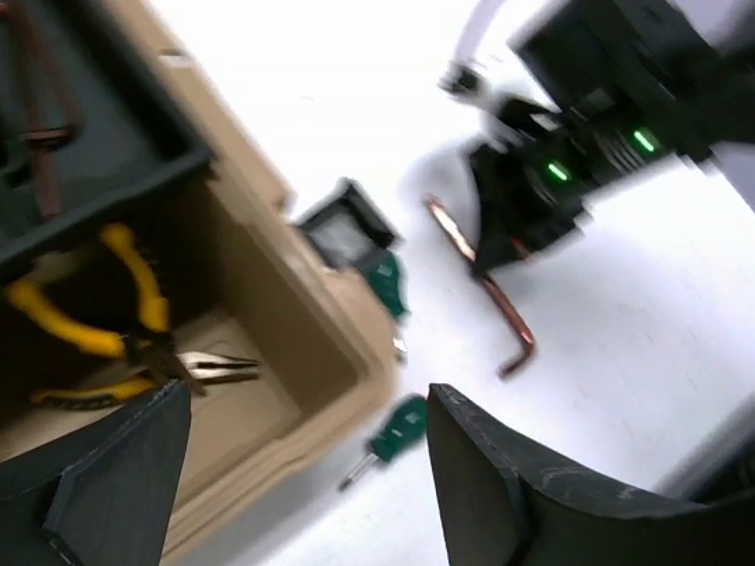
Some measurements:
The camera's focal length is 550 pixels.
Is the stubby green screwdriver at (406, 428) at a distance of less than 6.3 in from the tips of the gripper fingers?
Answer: no
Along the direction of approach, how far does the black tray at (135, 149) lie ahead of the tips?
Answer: 207 mm in the pointing direction.
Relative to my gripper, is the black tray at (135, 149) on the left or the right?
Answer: From what I can see, left.
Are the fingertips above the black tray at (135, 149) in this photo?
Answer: No.
